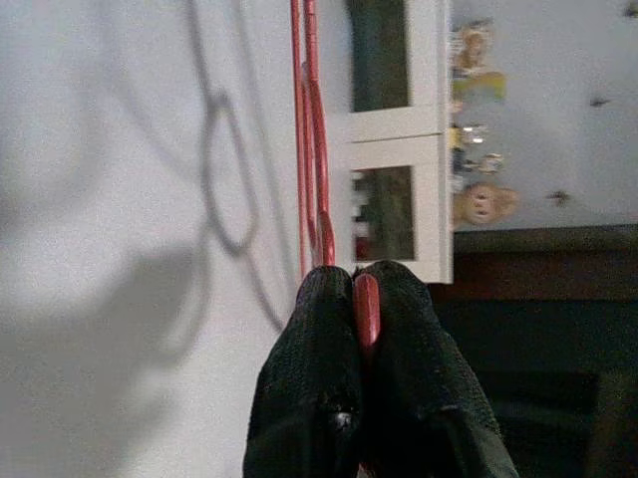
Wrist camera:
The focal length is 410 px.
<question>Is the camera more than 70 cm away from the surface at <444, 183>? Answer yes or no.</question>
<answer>Yes.</answer>
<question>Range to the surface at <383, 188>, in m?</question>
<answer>Approx. 0.931 m.</answer>
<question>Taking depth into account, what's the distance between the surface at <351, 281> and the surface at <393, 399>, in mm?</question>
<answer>Approx. 30 mm.</answer>
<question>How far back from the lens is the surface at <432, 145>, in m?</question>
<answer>Approx. 0.875 m.</answer>
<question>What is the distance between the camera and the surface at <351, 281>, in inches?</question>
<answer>Approx. 3.4 in.</answer>
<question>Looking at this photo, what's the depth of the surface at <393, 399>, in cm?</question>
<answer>Approx. 6.1 cm.</answer>
